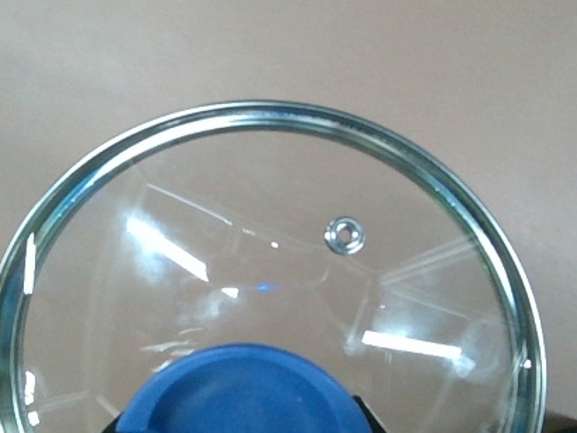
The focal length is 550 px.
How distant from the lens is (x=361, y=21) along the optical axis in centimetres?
46.0

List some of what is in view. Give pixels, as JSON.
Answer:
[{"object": "lid", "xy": [254, 238]}]

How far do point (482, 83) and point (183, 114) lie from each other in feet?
1.22

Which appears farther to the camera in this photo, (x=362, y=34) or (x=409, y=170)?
(x=362, y=34)

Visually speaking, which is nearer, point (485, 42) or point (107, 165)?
point (107, 165)

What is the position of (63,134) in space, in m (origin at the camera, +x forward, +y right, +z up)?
(0.470, -0.194, 0.071)

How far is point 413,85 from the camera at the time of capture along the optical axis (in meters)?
0.47

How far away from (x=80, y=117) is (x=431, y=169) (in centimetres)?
38.3

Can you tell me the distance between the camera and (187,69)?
464 millimetres

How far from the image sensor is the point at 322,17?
18.08 inches

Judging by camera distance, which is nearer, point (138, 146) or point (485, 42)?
point (138, 146)

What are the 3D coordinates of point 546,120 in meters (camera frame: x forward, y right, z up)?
(0.467, 0.221, 0.082)

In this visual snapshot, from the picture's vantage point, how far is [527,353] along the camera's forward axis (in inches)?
6.67

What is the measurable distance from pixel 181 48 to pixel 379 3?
0.17m

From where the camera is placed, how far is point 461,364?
39.8 cm

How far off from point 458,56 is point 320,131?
1.136ft

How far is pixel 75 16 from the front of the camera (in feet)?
1.51

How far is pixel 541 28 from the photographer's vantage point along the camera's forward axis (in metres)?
0.46
